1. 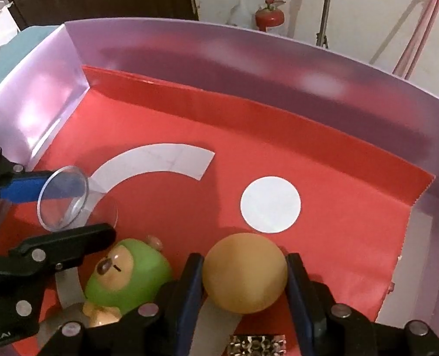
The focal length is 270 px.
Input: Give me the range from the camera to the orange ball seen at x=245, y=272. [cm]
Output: Its depth is about 10.6 cm.
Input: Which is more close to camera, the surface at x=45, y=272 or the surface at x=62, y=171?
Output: The surface at x=45, y=272, it seems.
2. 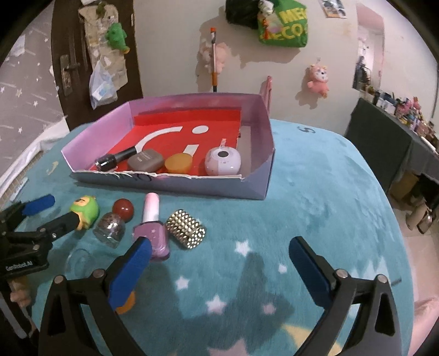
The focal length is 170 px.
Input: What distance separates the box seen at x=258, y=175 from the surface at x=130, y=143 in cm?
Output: Approximately 27.6 cm.
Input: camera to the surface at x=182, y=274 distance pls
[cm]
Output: The camera is 13.2 cm from the surface at x=182, y=274.
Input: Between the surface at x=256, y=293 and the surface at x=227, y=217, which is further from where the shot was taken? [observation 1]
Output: The surface at x=227, y=217 sits farther back.
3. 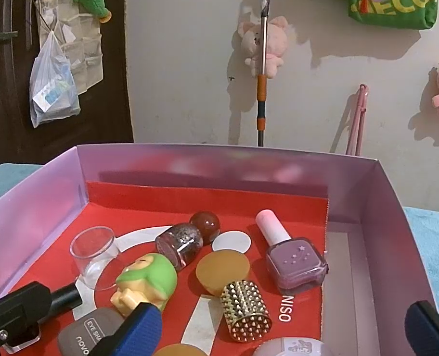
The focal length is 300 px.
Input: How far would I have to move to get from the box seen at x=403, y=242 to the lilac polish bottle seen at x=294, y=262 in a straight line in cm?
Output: Roughly 7.4 cm in a straight line.
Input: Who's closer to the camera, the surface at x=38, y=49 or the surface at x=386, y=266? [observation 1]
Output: The closer one is the surface at x=386, y=266.
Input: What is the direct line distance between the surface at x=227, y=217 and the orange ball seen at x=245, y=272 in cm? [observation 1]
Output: Best guess: 4.1 cm.
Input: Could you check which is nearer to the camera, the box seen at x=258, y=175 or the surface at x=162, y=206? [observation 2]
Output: The box seen at x=258, y=175.
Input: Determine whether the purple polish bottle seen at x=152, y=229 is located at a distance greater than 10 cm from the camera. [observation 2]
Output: Yes
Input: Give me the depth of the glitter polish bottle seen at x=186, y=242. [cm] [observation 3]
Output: I'd say 21.6 cm.
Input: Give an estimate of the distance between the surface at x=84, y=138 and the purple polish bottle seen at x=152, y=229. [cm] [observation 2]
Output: roughly 24.8 cm
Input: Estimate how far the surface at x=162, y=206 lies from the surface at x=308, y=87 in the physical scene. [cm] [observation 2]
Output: ~122.7 cm
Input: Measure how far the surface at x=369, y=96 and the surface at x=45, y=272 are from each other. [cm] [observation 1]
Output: ~16.5 cm
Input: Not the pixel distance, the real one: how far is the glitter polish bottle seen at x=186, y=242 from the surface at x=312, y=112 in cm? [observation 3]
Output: They're about 106.5 cm apart.
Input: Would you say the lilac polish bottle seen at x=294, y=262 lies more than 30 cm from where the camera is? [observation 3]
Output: No
